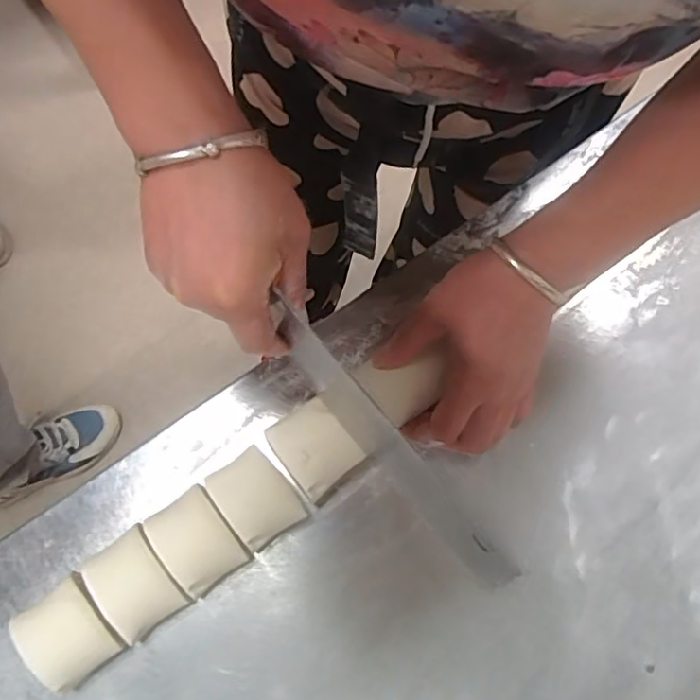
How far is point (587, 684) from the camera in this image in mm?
358

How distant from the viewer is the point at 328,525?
0.384 m

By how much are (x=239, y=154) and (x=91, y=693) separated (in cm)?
31.5

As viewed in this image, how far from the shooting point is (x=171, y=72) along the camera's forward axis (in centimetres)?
25.6

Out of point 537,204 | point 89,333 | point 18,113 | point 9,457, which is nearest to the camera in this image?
point 537,204

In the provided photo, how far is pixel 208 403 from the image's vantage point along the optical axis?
1.342 ft

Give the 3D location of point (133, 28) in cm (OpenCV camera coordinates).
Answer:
(-9.0, -13.4, 25.1)

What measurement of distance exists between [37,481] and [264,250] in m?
0.946

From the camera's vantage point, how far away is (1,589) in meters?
0.364

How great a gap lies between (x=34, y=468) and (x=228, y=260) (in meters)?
0.912

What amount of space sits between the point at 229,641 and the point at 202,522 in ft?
0.242

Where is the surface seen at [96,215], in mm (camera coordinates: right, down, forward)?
(-518, -275, 1221)

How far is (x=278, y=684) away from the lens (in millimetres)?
355

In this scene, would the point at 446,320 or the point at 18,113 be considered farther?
the point at 18,113

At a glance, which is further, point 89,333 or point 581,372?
point 89,333

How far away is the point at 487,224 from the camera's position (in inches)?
18.01

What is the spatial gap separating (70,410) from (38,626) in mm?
831

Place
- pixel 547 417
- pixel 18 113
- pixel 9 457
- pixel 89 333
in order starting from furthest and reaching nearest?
pixel 18 113, pixel 89 333, pixel 9 457, pixel 547 417

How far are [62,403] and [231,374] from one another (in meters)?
0.306

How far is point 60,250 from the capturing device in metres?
1.175

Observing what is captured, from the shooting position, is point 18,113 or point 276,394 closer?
point 276,394

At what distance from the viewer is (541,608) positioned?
1.208 feet

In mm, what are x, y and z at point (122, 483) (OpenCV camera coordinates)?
(-146, 86, 384)
